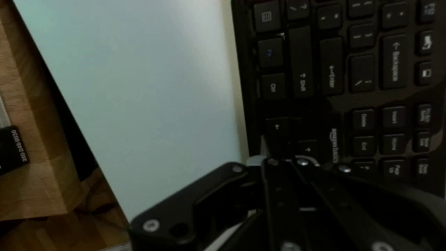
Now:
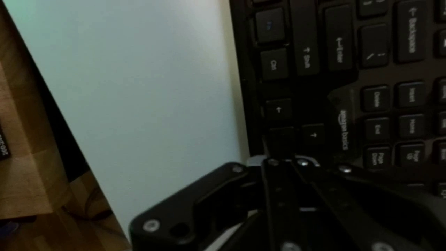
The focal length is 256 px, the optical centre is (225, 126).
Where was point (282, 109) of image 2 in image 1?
[280, 126]
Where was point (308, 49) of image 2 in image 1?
[304, 75]
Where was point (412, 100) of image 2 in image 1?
[394, 122]
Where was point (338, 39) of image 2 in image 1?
[331, 67]
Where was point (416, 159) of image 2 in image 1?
[397, 173]
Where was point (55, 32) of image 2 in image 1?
[72, 50]
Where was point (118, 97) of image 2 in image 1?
[131, 110]
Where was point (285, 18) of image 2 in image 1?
[284, 47]
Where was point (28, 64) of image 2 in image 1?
[44, 76]
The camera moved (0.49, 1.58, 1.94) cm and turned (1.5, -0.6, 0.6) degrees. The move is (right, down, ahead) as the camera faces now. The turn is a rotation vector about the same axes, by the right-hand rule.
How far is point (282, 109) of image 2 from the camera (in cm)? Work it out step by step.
Same point in image 1: (280, 126)
Lens distortion: small
With the camera's turn undone = (280, 126) rotated by (-1.5, 0.6, -0.6) degrees = (283, 132)
Shift in y = 132 - 109 = 23 px
Pixels from centre = 132 - 126 = 6 px
Depth = (focal length * move down - pixels from centre * move ahead) / shift = (256 * 1.58 - 6 * 1.94) / 23 = (404.48 - 11.64) / 23 = 392.84 / 23 = 17.1 cm
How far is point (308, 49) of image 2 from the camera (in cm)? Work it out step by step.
Same point in image 1: (304, 75)
Lens distortion: small
With the camera's turn undone = (304, 75) rotated by (-1.5, 0.6, -0.6) degrees = (306, 81)
Shift in y = 81 - 49 = 32 px
Pixels from centre = 81 - 126 = -45 px
Depth = (focal length * move down - pixels from centre * move ahead) / shift = (256 * 1.58 - (-45) * 1.94) / 32 = (404.48 - (-87.3)) / 32 = 491.78 / 32 = 15.4 cm
